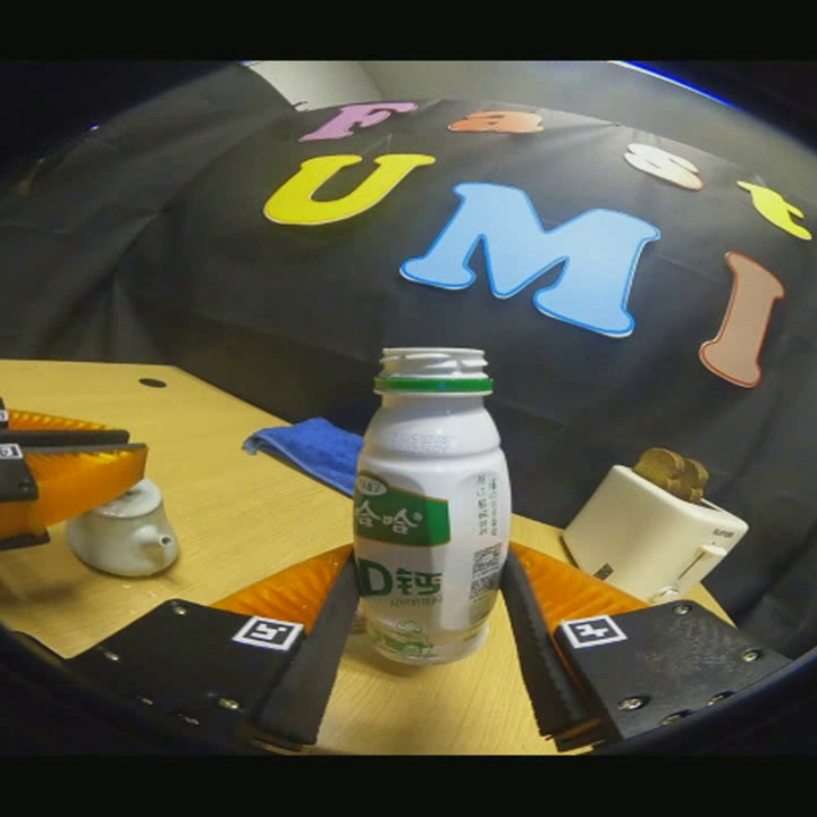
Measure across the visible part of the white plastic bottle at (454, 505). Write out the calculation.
Physical span ≈ 5.3 cm
Edge pixels: (353, 505), (510, 505)
Apparent span = 510 − 353 = 157 px
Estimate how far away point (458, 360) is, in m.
0.111
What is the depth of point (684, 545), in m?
0.291
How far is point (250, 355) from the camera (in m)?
0.708
